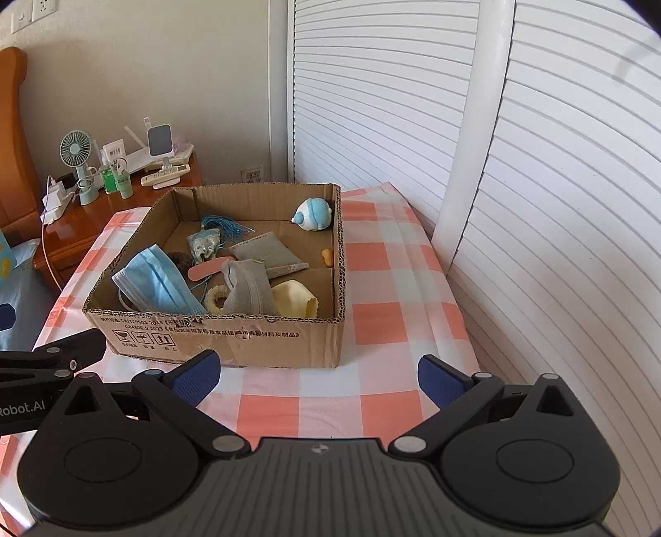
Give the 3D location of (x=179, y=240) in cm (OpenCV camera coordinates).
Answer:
(-20.3, -6.2, 41.3)

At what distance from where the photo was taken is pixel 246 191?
0.420 meters

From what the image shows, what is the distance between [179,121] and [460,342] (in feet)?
3.263

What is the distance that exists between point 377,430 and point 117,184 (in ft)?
2.547

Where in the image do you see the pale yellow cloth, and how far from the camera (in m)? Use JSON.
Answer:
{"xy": [296, 300], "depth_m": 0.308}

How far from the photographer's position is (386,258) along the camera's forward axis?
406 millimetres

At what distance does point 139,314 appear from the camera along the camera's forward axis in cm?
23.5

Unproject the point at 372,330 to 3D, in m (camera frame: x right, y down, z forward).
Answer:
(0.057, 0.050, 0.323)

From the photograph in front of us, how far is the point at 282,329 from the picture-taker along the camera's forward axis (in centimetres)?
24.1

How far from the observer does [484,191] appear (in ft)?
1.092

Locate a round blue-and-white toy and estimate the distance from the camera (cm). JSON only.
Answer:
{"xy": [314, 215], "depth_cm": 40.1}

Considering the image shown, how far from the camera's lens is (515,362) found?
35.0 cm

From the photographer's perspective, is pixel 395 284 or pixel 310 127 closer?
pixel 395 284

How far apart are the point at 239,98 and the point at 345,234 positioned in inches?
29.41

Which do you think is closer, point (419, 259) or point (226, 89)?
point (419, 259)

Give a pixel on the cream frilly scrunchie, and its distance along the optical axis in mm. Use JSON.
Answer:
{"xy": [215, 298], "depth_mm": 322}

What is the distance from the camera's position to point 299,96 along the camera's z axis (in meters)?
0.831

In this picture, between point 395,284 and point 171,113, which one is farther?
point 171,113

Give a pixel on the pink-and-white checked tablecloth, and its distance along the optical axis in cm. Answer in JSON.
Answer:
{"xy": [372, 318], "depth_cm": 33.4}

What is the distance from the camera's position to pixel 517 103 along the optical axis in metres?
0.240

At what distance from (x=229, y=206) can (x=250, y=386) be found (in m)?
0.275
